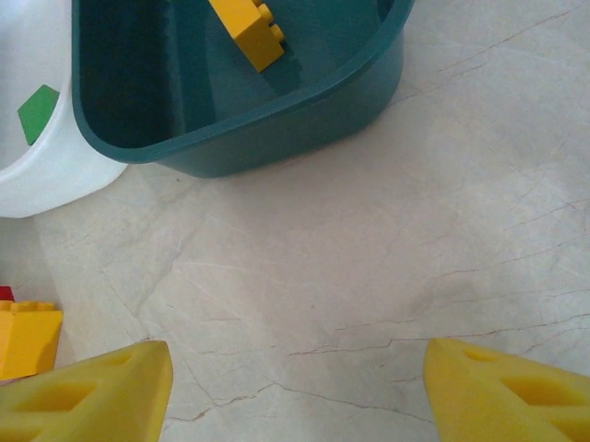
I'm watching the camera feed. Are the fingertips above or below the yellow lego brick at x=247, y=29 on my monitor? below
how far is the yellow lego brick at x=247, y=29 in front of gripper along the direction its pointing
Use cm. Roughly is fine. 14 cm
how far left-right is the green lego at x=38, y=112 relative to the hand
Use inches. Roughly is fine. left 7 in
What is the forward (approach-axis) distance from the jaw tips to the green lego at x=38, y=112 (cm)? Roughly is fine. 20 cm
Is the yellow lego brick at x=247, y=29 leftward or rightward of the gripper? left
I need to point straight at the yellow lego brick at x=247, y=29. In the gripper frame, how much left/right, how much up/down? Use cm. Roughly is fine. left 2 cm; up 8 cm
